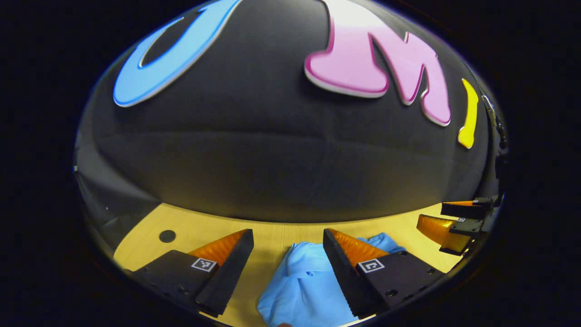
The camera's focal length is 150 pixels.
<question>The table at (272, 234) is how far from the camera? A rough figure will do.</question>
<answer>0.29 meters.</answer>
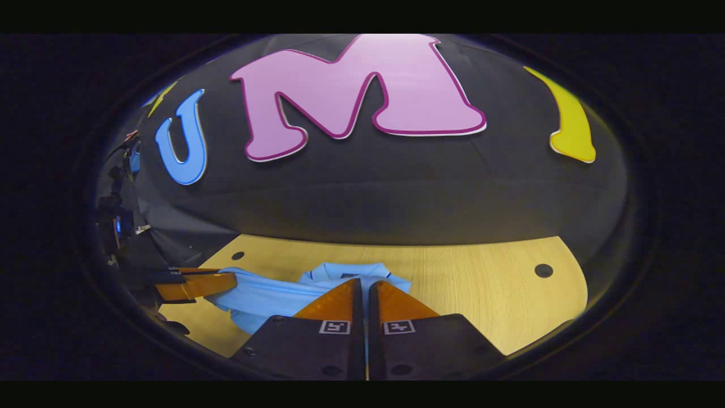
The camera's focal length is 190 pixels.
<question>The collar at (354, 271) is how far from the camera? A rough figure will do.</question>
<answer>0.39 meters.</answer>
